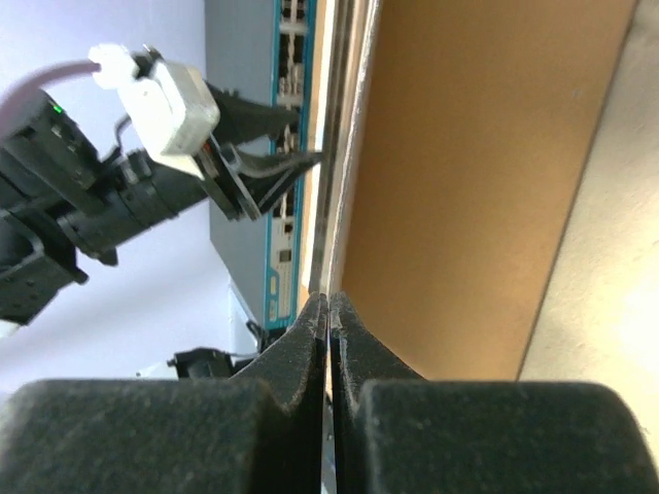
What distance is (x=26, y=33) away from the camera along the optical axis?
0.580m

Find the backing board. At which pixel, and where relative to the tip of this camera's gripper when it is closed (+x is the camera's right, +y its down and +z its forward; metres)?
(477, 175), offset (0.087, -0.060, 0.112)

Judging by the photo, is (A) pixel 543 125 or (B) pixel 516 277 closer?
(A) pixel 543 125

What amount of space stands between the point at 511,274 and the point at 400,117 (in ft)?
0.445

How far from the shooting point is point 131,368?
85.1cm

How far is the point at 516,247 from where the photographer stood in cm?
24.3

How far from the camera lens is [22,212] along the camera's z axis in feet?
1.027

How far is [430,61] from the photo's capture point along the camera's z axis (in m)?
0.283

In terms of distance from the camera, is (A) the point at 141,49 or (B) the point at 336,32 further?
(A) the point at 141,49

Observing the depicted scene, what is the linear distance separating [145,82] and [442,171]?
186mm

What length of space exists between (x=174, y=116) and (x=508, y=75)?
0.607 ft

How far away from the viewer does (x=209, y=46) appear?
0.641 metres

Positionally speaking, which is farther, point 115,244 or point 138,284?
point 138,284

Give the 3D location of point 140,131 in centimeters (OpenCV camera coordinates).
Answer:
(-11.3, -6.9, 27.0)

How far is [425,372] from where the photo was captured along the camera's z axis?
12.71 inches

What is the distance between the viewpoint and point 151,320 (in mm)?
830

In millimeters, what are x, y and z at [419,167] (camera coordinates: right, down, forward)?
(61, -54, 304)
